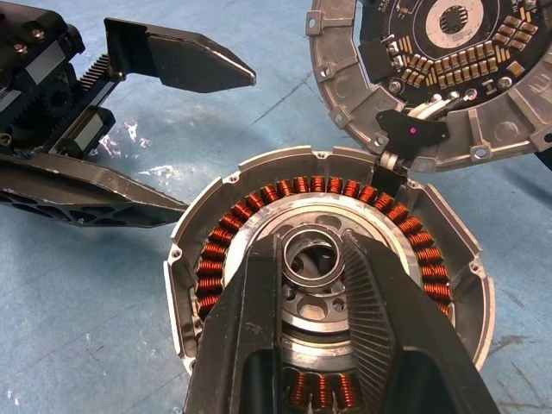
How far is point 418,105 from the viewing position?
0.11 metres

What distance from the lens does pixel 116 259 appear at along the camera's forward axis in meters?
0.15

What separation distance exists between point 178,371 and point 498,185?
0.541 ft

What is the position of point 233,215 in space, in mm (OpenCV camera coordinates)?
(-14, 3, 122)

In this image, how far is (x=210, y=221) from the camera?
119mm

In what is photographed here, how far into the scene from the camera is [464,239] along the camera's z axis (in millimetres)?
101

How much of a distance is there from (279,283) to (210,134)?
0.14 meters

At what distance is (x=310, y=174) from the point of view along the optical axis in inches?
5.15

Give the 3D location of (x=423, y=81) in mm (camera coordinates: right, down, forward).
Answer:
(50, -42, 111)

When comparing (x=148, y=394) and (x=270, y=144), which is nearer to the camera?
(x=148, y=394)

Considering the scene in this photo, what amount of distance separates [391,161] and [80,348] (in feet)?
0.43

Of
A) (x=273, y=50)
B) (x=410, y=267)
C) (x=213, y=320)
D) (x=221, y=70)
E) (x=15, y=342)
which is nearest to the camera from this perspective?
(x=213, y=320)

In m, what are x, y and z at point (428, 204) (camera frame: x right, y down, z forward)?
(0.053, -0.001, 0.115)

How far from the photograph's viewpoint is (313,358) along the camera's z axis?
8.8 centimetres

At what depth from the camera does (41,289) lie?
13.9 centimetres

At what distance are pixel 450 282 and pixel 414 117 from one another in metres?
0.05

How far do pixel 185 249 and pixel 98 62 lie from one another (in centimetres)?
11.8

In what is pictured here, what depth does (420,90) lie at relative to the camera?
113mm

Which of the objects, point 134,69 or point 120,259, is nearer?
point 120,259

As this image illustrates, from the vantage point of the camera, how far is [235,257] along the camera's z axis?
111 millimetres

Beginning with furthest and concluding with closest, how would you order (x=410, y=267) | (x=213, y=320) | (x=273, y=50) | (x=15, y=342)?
(x=273, y=50) > (x=15, y=342) > (x=410, y=267) > (x=213, y=320)

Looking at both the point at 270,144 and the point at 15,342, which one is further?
the point at 270,144
